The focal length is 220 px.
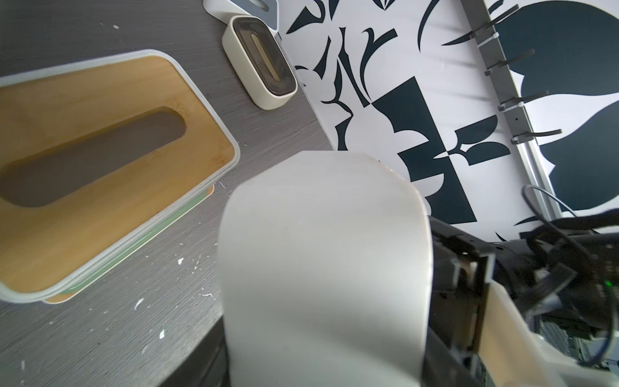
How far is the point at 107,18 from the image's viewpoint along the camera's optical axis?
15.79 inches

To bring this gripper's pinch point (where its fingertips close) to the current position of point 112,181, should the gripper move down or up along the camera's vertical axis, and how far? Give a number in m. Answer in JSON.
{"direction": "up", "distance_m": 0.054}

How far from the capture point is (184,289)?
0.383 m

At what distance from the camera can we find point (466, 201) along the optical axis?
0.629m

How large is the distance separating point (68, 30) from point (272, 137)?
15.36 inches

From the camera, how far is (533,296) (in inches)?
6.31

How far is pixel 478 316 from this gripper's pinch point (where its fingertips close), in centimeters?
12.2

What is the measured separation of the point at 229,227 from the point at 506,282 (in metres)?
0.199

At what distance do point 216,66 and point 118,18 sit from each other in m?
0.178

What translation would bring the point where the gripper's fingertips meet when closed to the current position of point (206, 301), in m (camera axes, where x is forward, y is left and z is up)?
(0.306, 0.203, -0.149)

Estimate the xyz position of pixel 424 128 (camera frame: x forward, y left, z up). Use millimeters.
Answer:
(612, -306, 151)

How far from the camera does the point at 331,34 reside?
0.650 metres

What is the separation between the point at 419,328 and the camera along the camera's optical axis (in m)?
0.062

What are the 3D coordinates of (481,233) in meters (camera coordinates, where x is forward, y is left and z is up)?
(0.643, -0.493, -0.133)

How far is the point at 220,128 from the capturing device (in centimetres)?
22.8

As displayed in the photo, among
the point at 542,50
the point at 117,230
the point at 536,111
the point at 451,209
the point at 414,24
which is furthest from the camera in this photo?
the point at 451,209

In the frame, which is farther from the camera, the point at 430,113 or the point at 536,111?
the point at 430,113

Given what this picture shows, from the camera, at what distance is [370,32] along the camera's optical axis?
0.588 m

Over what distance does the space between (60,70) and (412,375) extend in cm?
27.1

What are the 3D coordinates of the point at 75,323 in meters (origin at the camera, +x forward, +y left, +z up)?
(0.296, 0.328, -0.176)

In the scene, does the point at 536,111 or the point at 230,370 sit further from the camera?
the point at 536,111

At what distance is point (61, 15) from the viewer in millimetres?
360

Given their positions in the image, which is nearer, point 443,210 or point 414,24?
point 414,24

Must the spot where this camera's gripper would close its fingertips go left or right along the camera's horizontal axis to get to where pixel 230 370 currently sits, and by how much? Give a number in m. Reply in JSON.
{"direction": "left", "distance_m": 0.027}

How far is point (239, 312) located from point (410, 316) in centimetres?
4.9

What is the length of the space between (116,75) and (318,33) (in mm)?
630

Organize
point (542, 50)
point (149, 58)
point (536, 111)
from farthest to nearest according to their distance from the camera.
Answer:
point (536, 111)
point (542, 50)
point (149, 58)
